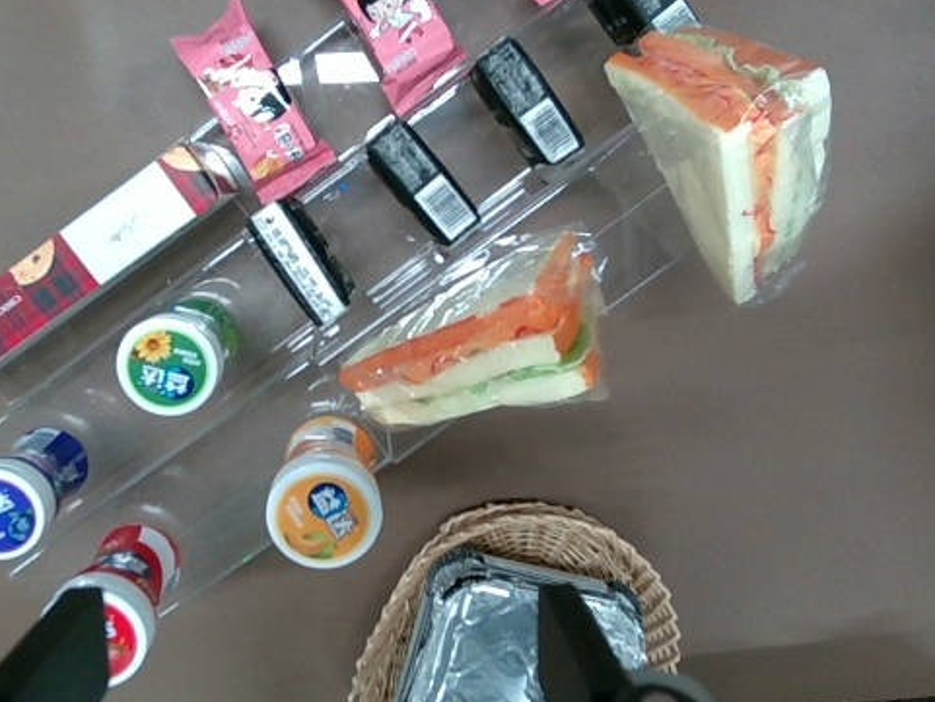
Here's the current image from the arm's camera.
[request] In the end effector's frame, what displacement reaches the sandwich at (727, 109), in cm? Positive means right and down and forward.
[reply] [+15.7, -12.7, +17.6]
